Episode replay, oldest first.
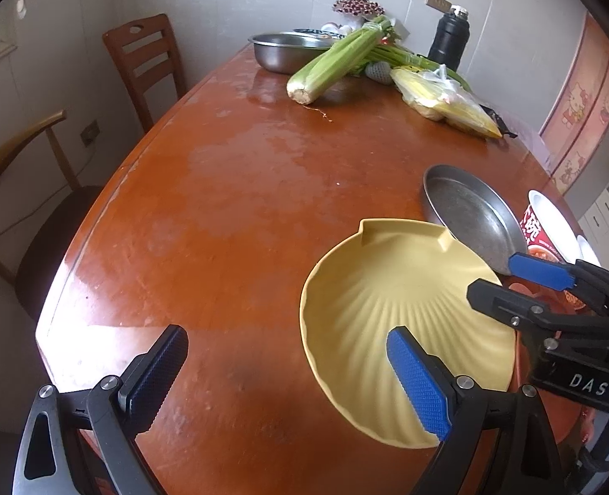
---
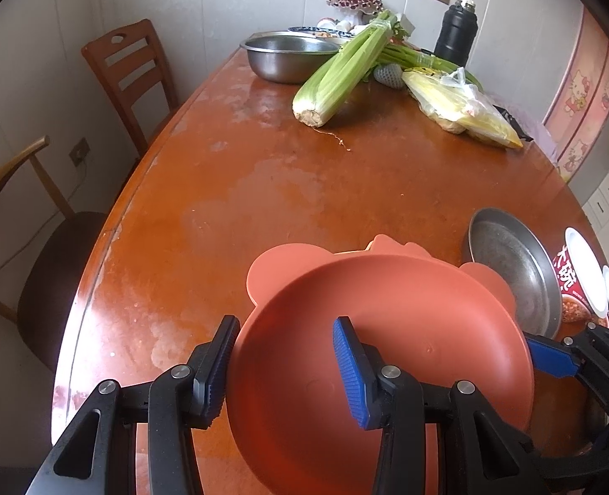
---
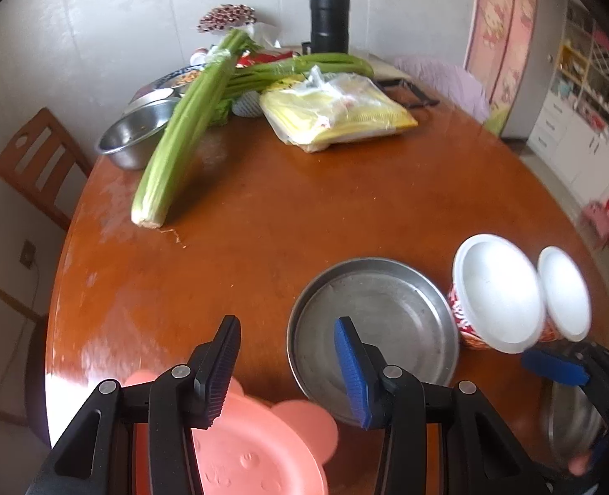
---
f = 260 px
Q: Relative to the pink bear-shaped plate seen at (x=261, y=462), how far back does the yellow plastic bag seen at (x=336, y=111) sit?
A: Approximately 6.5 inches.
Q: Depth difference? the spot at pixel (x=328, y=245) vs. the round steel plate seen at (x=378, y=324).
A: Approximately 1.9 inches.
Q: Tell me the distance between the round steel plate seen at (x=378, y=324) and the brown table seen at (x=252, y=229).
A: Approximately 6.1 inches.
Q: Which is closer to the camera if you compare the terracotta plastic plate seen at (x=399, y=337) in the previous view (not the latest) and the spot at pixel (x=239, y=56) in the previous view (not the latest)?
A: The terracotta plastic plate seen at (x=399, y=337) in the previous view (not the latest).
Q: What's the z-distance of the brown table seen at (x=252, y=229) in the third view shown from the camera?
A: Approximately 10.3 inches.
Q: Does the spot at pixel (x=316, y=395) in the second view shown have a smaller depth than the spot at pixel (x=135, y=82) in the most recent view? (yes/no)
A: Yes.
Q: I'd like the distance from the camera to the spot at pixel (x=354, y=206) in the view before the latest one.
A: Approximately 8.1 inches.
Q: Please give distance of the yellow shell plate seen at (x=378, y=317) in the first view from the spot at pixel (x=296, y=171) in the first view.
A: Approximately 5.6 inches.
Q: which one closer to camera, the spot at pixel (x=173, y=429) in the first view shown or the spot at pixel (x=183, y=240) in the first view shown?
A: The spot at pixel (x=173, y=429) in the first view shown.
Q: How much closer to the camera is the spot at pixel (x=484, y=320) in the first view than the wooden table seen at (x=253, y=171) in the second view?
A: 2.9 inches.
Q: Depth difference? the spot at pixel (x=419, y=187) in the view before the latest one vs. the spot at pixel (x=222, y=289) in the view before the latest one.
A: Approximately 3.0 inches.
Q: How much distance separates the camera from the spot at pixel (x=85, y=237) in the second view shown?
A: Approximately 19.3 inches.
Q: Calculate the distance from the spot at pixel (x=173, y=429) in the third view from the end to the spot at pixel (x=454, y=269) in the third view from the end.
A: Approximately 8.2 inches.
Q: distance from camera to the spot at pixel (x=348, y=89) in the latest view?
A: Approximately 13.6 inches.
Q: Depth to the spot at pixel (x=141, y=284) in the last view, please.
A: Approximately 8.8 inches.
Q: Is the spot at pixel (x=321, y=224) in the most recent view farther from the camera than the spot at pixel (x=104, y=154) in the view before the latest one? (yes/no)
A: No.
